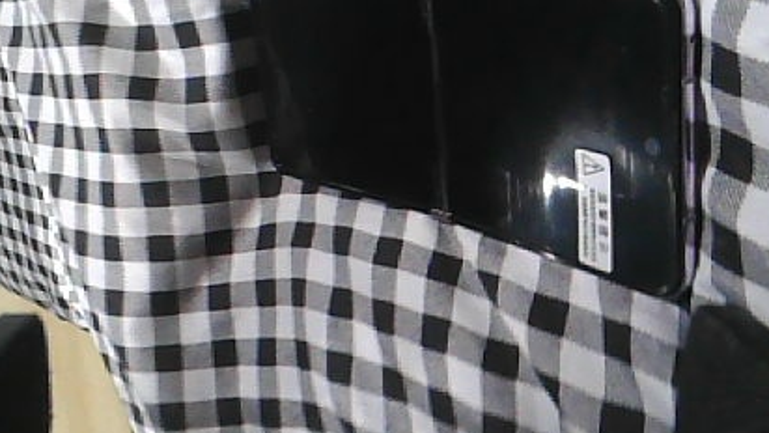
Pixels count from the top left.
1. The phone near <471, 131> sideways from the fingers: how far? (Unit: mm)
right 30 millimeters
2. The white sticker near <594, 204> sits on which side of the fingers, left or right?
right
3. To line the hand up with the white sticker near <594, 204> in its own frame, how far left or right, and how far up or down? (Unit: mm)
right 56 millimeters; down 22 millimeters
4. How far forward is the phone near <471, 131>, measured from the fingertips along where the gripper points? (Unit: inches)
5.5 inches
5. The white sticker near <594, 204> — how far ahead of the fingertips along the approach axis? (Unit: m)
0.105 meters
